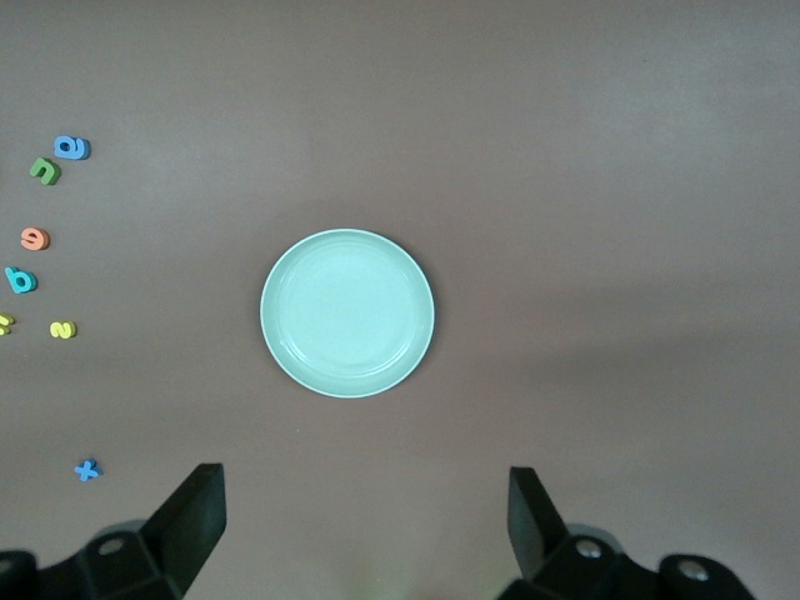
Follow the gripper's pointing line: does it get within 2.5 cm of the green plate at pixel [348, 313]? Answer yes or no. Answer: no
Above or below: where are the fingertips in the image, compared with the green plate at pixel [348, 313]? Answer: below
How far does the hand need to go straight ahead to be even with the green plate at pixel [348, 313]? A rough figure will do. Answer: about 41 cm
